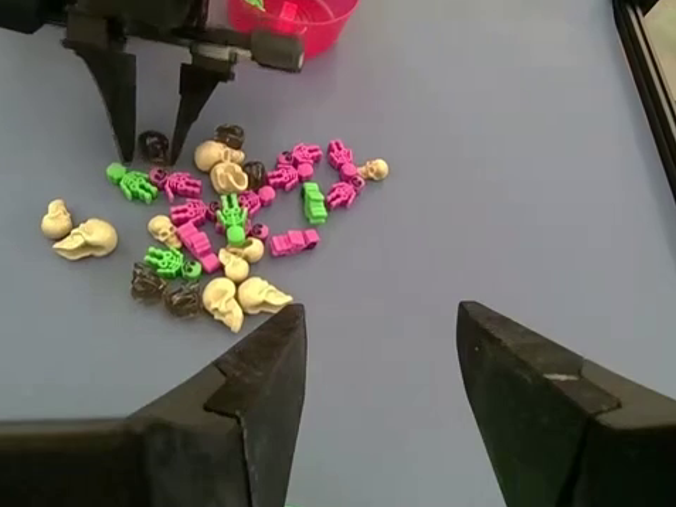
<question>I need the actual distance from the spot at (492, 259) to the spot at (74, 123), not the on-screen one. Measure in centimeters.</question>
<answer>around 31.9 cm</answer>
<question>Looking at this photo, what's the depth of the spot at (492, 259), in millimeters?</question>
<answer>around 353 mm</answer>
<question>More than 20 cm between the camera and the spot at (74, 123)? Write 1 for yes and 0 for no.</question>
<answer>1</answer>
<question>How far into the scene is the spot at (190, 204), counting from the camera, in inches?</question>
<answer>around 11.9 in</answer>
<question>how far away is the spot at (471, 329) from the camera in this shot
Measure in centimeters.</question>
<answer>around 9.5 cm</answer>
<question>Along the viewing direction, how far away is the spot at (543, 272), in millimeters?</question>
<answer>around 361 mm</answer>
